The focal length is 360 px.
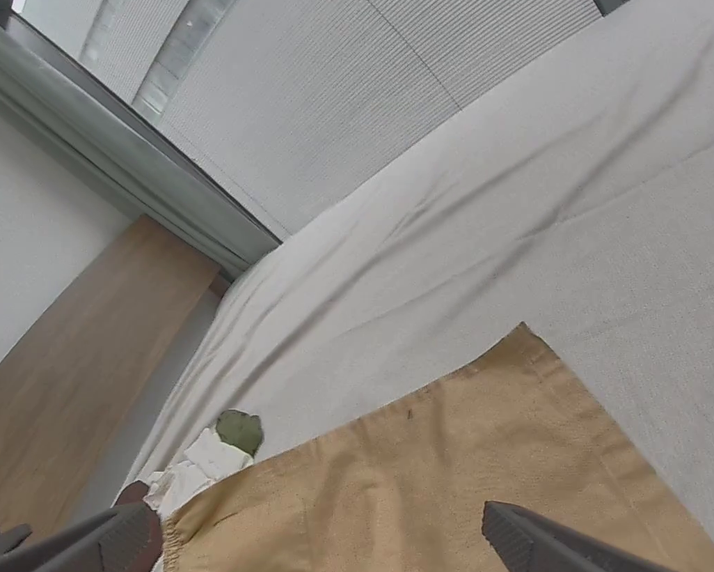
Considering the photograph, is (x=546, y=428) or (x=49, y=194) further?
(x=49, y=194)

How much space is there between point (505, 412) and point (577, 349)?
7.4 centimetres

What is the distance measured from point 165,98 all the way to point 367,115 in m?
0.720

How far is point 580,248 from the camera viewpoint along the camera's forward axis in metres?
0.319

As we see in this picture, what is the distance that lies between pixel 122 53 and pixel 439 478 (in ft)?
5.065

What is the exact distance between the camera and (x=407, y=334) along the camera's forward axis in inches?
16.49

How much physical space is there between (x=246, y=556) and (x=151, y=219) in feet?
4.444

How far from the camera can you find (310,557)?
0.872ft

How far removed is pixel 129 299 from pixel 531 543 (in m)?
1.299

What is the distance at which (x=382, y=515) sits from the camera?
261 millimetres

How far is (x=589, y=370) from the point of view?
237 mm

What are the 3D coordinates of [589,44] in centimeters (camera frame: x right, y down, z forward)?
(48.6, -50.2, 61.3)

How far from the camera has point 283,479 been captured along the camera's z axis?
1.107 feet

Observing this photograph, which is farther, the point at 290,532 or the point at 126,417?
the point at 126,417

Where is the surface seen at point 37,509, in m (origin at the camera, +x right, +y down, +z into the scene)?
(-0.803, 0.551, 0.589)

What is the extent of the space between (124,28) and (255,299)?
1071 mm

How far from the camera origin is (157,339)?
1.086 m

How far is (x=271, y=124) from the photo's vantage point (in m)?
1.139

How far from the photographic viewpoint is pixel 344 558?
0.813 feet

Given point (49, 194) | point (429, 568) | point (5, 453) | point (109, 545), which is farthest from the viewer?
point (49, 194)

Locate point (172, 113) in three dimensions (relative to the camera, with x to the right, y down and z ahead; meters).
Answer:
(-0.647, -0.641, 1.155)

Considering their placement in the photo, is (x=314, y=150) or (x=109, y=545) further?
(x=314, y=150)

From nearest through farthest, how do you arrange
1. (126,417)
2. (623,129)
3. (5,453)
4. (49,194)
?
(623,129)
(5,453)
(126,417)
(49,194)
